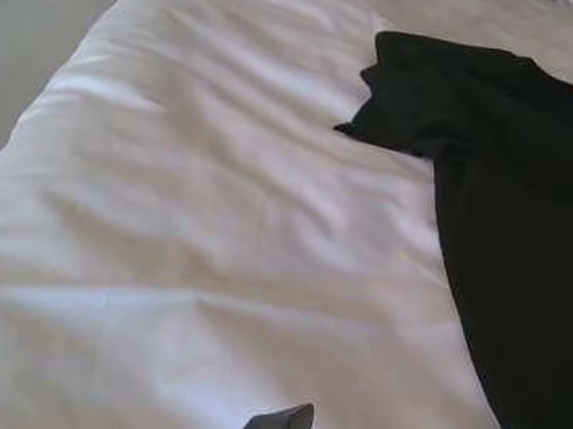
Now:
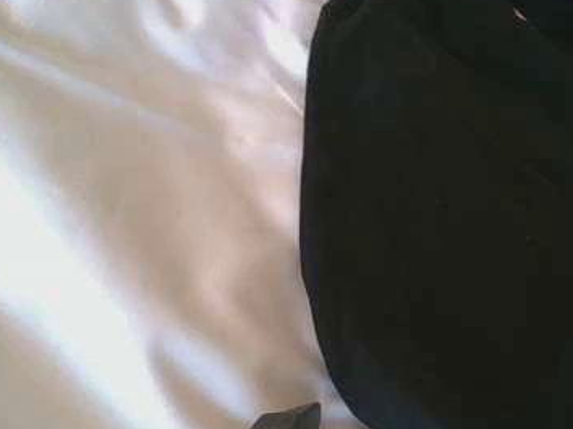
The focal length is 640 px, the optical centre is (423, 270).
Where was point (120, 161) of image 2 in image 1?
[335, 373]
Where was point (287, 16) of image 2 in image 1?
[410, 202]
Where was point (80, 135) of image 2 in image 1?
[300, 357]
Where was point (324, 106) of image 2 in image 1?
[463, 276]
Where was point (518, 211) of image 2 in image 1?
out of view
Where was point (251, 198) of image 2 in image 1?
[437, 379]
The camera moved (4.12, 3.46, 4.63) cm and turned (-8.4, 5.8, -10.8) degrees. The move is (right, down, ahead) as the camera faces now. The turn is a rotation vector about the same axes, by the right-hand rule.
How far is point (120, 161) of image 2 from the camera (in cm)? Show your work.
Match in image 1: (335, 373)
Lens distortion: small
With the camera's turn undone = (335, 373) rotated by (8.4, -5.8, 10.8) degrees = (260, 255)
Parallax in x = 260 - 120 = 140 px
Pixels from centre = 260 - 423 = -163 px
Depth = (focal length × move right - pixels from centre × move ahead) / parallax = (640 × 4.12 - (-163) × 4.63) / 140 = (2636.8 - (-754.69)) / 140 = 3391.49 / 140 = 24.2 cm
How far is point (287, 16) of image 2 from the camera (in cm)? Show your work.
Match in image 1: (410, 202)
Lens distortion: small
With the camera's turn undone = (410, 202) rotated by (8.4, -5.8, 10.8) degrees = (366, 97)
Parallax in y = 97 - 16 = 81 px
Pixels from centre = 97 - 270 = -173 px
Depth = (focal length × move down - pixels from centre × move ahead) / parallax = (640 × 3.46 - (-173) × 4.63) / 81 = (2214.4 - (-800.99)) / 81 = 3015.39 / 81 = 37.2 cm
